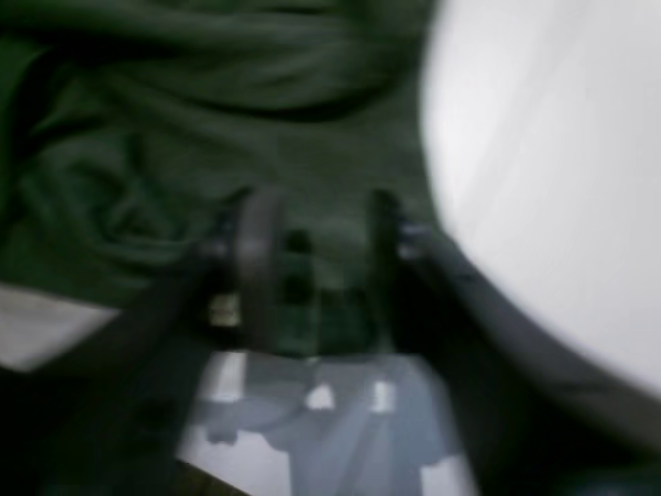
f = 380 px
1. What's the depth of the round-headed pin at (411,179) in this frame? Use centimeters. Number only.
no round-headed pin in this image
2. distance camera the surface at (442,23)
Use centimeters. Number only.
16.0
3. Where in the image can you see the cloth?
(122,158)
